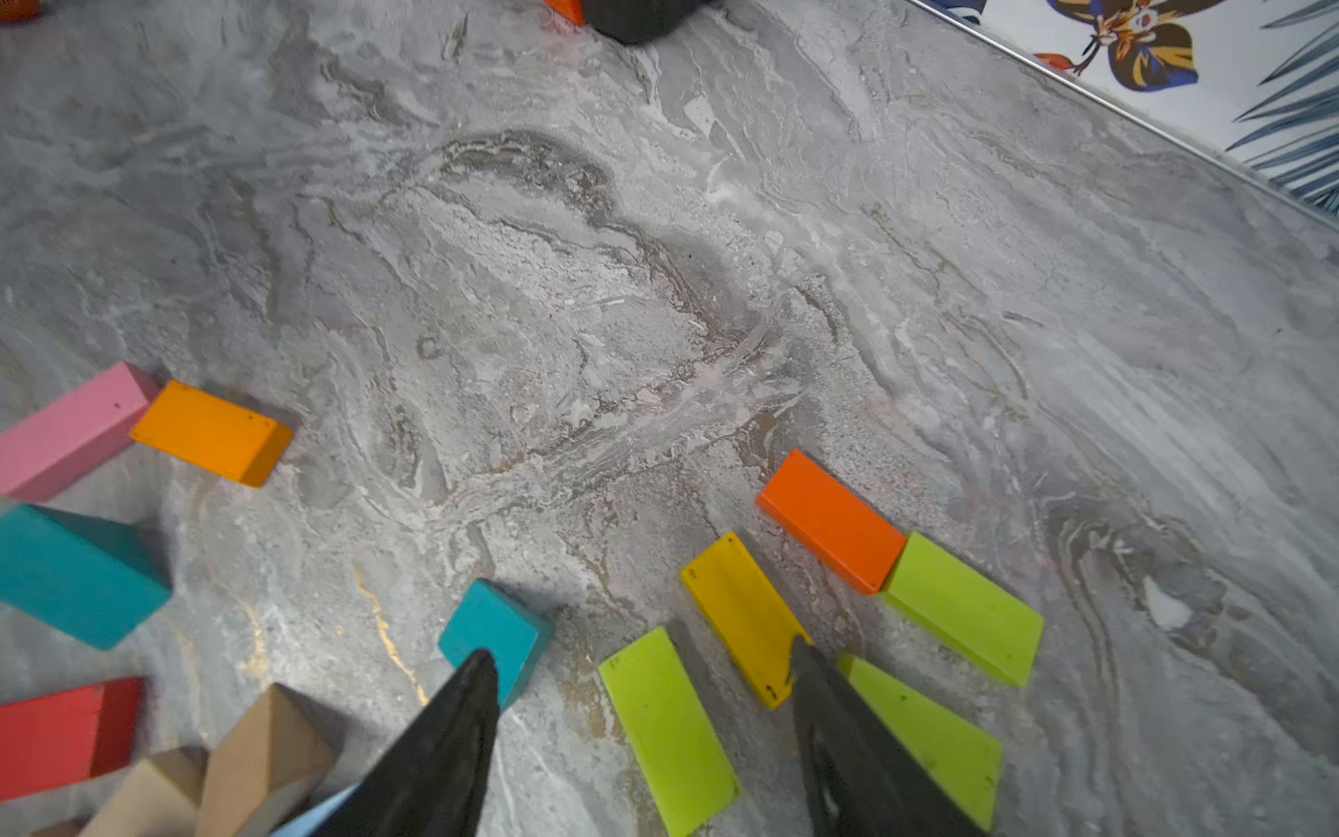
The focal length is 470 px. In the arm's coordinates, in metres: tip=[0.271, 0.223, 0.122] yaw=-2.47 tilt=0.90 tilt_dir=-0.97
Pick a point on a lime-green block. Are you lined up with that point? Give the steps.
Lime-green block: pixel (667, 725)
Where the gripper would land if lowered vertically: (629, 658)
Offset right in the picture ≈ 0.015 m
Offset up in the picture ≈ -0.022 m
Picture right, in the arm's axes = (cos(yaw), sin(yaw)) = (cos(-2.47), sin(-2.47)) = (-0.783, -0.622)
Picture up, in the arm's axes = (-sin(yaw), cos(yaw)) = (0.622, -0.783)
Move = offset right · picture right + offset up · picture up = 0.015 · (-0.783, -0.622) + (-0.022) · (0.622, -0.783) = (-0.025, 0.008) m
Goal = tip + move = (0.271, 0.223) + (-0.025, 0.008) = (0.246, 0.231) m
Distance to move = √((-0.025)² + 0.008²) = 0.026 m
Lined up (within 0.02 m)? 0.026 ≥ 0.02, so no
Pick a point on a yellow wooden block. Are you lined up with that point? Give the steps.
Yellow wooden block: pixel (750, 617)
Where the gripper would land if lowered vertically: (629, 658)
Offset right in the picture ≈ 0.049 m
Offset up in the picture ≈ 0.015 m
Picture right, in the arm's axes = (cos(yaw), sin(yaw)) = (cos(-2.47), sin(-2.47)) = (-0.783, -0.622)
Picture up, in the arm's axes = (-sin(yaw), cos(yaw)) = (0.622, -0.783)
Move = offset right · picture right + offset up · picture up = 0.049 · (-0.783, -0.622) + 0.015 · (0.622, -0.783) = (-0.029, -0.042) m
Goal = tip + move = (0.271, 0.223) + (-0.029, -0.042) = (0.242, 0.181) m
Distance to move = √((-0.029)² + (-0.042)²) = 0.051 m
Lined up (within 0.02 m)? 0.051 ≥ 0.02, so no
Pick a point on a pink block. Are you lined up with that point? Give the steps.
Pink block: pixel (123, 396)
Where the gripper would land if lowered vertically: (629, 658)
Offset right in the picture ≈ -0.236 m
Offset up in the picture ≈ 0.098 m
Picture right, in the arm's axes = (cos(yaw), sin(yaw)) = (cos(-2.47), sin(-2.47)) = (-0.783, -0.622)
Picture up, in the arm's axes = (-sin(yaw), cos(yaw)) = (0.622, -0.783)
Move = offset right · picture right + offset up · picture up = -0.236 · (-0.783, -0.622) + 0.098 · (0.622, -0.783) = (0.246, 0.070) m
Goal = tip + move = (0.271, 0.223) + (0.246, 0.070) = (0.517, 0.293) m
Distance to move = √(0.246² + 0.070²) = 0.256 m
Lined up (within 0.02 m)? 0.256 ≥ 0.02, so no
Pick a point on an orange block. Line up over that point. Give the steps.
Orange block: pixel (806, 501)
Where the gripper would land if lowered vertically: (629, 658)
Offset right in the picture ≈ 0.077 m
Offset up in the picture ≈ 0.060 m
Picture right, in the arm's axes = (cos(yaw), sin(yaw)) = (cos(-2.47), sin(-2.47)) = (-0.783, -0.622)
Picture up, in the arm's axes = (-sin(yaw), cos(yaw)) = (0.622, -0.783)
Move = offset right · picture right + offset up · picture up = 0.077 · (-0.783, -0.622) + 0.060 · (0.622, -0.783) = (-0.023, -0.095) m
Goal = tip + move = (0.271, 0.223) + (-0.023, -0.095) = (0.248, 0.128) m
Distance to move = √((-0.023)² + (-0.095)²) = 0.098 m
Lined up before the move (within 0.02 m)? 0.098 ≥ 0.02, so no
